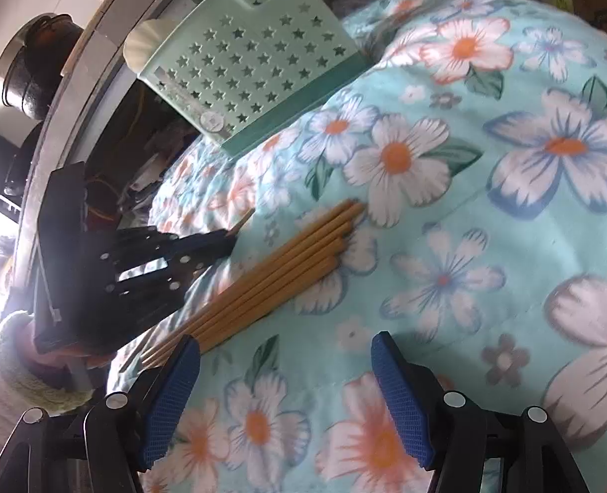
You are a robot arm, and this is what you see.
> Camera distance of pixel column 260, row 72?
9.2 inches
> Which is nearer in depth, pixel column 284, row 453 or pixel column 172, row 28?
Pixel column 284, row 453
> What distance separates pixel column 472, row 249 from pixel column 284, row 453?
4.7 inches
> Check: pixel column 265, row 96 nearer than 5 inches to camera?
No
> How far is it from pixel column 366, row 181 over to pixel column 49, row 292?
7.7 inches
> Tell me how far it is between pixel column 265, row 96 and pixel column 172, row 28.
4.6 inches
